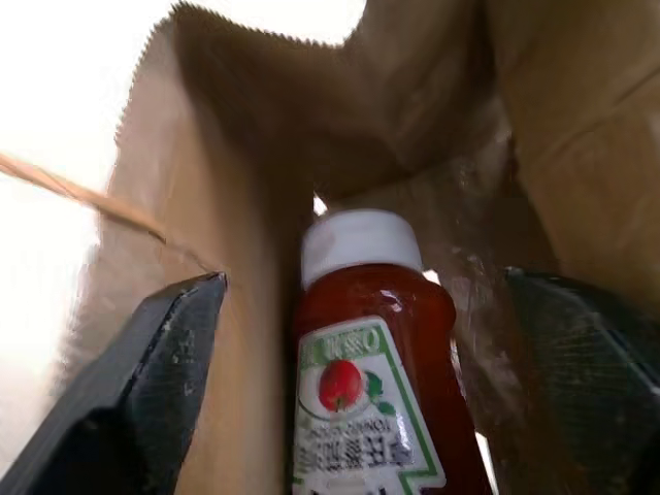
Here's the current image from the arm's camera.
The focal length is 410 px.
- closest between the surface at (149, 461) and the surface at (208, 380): The surface at (149, 461).
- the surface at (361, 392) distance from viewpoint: 10.0 cm.
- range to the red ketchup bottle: 10.5 cm.
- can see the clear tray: No.
